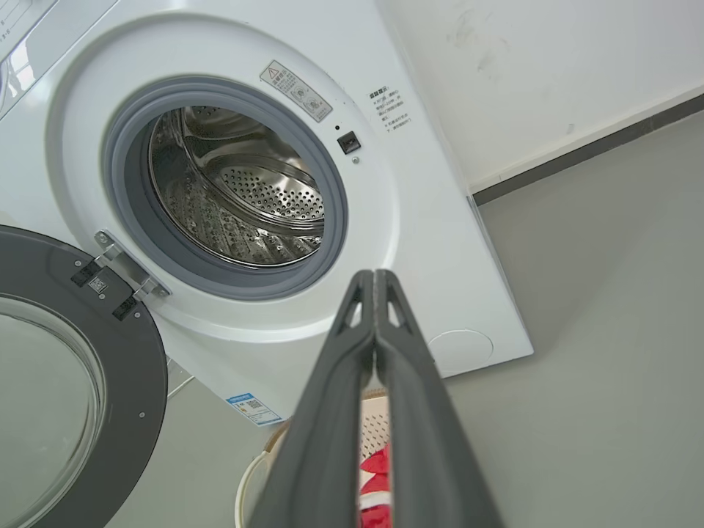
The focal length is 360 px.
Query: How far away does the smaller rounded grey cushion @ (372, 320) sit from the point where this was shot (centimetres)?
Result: not in frame
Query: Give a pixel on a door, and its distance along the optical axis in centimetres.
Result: (129, 353), 56.1 cm
